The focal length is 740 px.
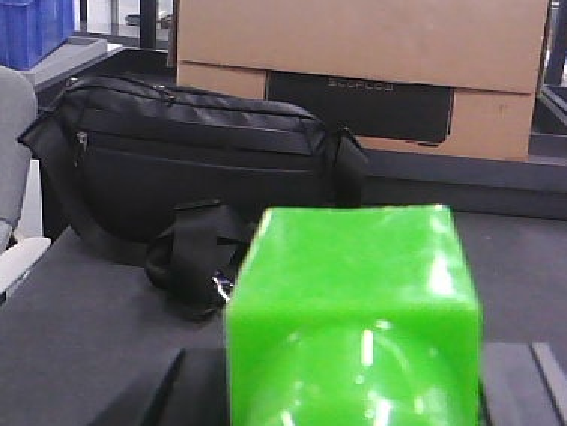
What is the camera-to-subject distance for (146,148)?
78.3 cm

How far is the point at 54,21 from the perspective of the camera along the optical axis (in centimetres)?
168.3

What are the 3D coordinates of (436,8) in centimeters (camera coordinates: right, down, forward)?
(18.4, -24.7, 87.5)

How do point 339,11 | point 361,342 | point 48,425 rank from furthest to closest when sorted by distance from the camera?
point 339,11 > point 48,425 > point 361,342

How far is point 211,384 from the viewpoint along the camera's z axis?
0.101 metres

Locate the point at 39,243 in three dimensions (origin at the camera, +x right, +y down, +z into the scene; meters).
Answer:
(-0.335, 0.041, 1.066)

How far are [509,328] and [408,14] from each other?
0.402 meters

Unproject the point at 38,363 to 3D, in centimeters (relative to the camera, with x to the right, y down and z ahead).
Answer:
(-19.2, 11.8, 61.3)

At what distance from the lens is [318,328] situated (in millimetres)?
87

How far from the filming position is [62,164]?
780mm

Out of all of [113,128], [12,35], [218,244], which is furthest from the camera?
[12,35]

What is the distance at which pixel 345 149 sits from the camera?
81.0 cm

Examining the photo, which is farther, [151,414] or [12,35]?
[12,35]

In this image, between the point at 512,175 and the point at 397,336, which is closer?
the point at 397,336

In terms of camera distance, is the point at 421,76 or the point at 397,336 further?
the point at 421,76

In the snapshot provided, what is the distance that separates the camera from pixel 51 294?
2.347 ft

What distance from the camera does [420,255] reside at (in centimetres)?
9.8

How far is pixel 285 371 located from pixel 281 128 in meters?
0.726

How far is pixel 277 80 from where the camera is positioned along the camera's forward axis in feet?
2.988

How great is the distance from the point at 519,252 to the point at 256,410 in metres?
0.804

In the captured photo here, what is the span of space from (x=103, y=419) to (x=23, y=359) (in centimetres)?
56.1

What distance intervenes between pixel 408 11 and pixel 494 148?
0.206 metres

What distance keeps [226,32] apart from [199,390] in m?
0.834
